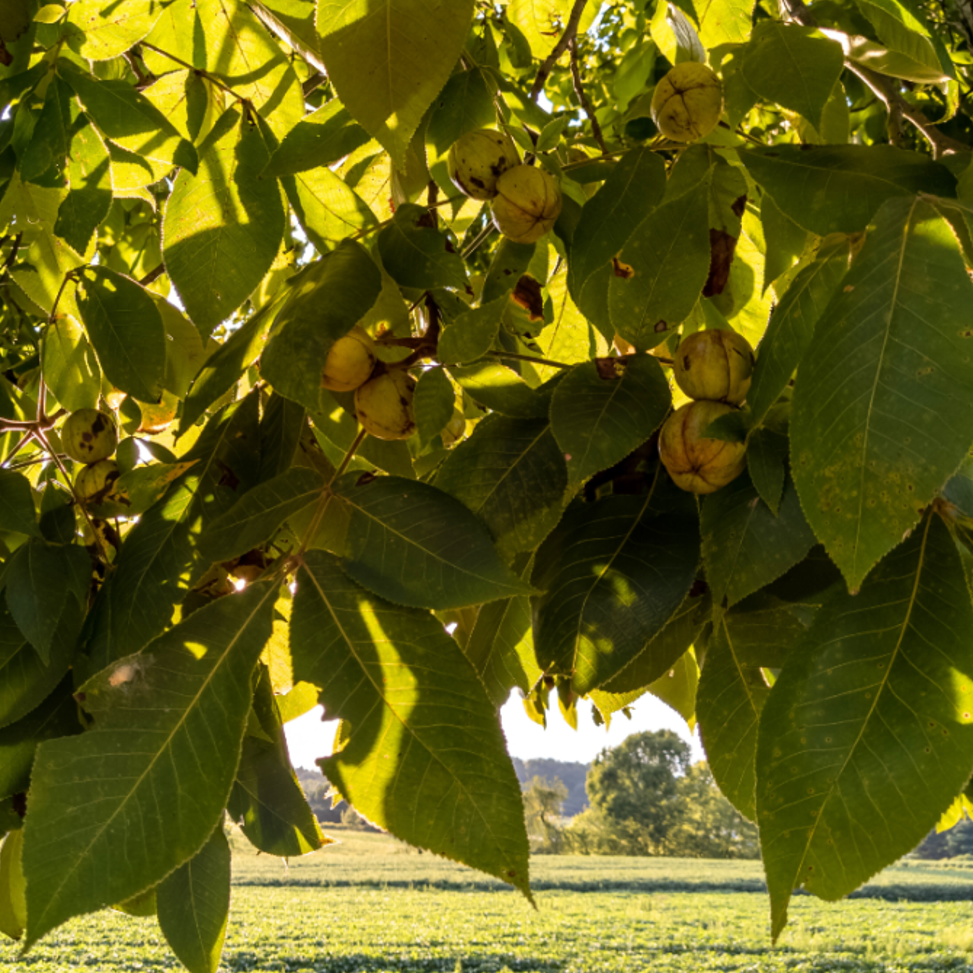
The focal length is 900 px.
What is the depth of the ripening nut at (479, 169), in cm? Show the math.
Edges: (503, 133), (459, 188)
Physical span ≈ 5.6 cm
Span in pixels = √((503 - 459)² + (188 - 133)²) = 70 px
Depth = focal length × physical span / span in pixels = 900 × 5.6 / 70 = 72.0 cm
